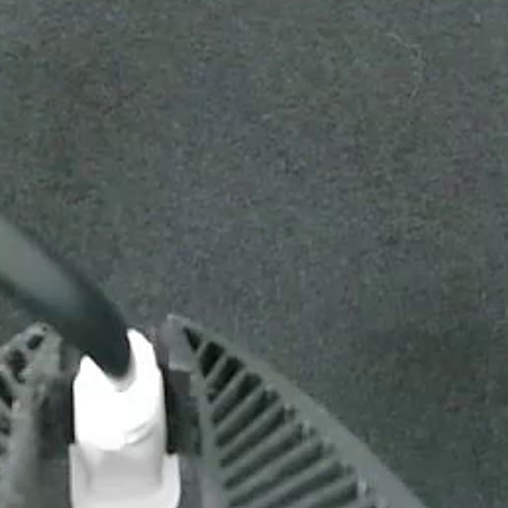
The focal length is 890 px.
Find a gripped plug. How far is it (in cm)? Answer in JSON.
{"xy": [124, 454], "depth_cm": 11.9}
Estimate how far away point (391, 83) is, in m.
0.234
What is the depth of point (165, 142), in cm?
23.1
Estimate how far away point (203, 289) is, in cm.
21.3
